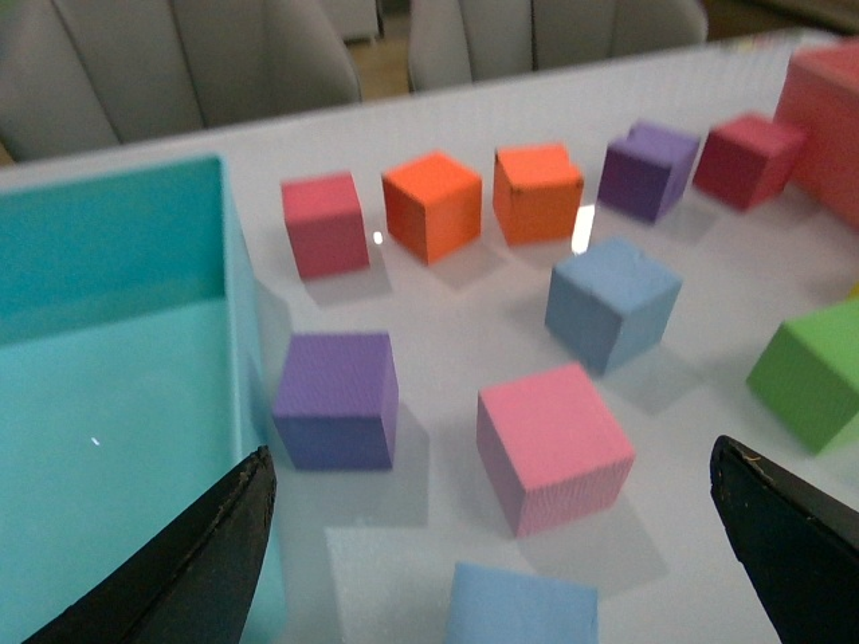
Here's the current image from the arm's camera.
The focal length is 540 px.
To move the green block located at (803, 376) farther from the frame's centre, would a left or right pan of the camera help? left
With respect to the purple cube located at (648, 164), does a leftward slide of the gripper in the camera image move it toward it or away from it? away from it
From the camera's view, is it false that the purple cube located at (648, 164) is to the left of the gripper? yes
